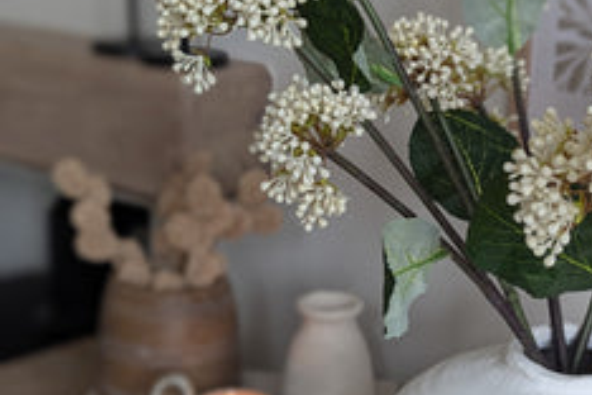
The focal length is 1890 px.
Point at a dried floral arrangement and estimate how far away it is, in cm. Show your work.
Location: (170, 224)
Edges: (72, 224), (279, 224)
Span in pixels = 279 - 72 = 207 px
True span ≈ 17.0 cm
Depth = focal length × true span / span in pixels = 1890 × 17.0 / 207 = 155.2 cm
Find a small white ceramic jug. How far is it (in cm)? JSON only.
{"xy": [327, 363], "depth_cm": 150.1}
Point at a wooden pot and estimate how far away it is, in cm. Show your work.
Location: (165, 343)
Edges: (99, 363), (236, 317)
Span in pixels = √((236 - 99)² + (363 - 317)²) = 145 px
True span ≈ 11.8 cm
Depth = focal length × true span / span in pixels = 1890 × 11.8 / 145 = 153.8 cm
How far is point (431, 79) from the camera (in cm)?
117.1
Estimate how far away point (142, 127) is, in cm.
165.3
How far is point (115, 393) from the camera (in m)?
1.560
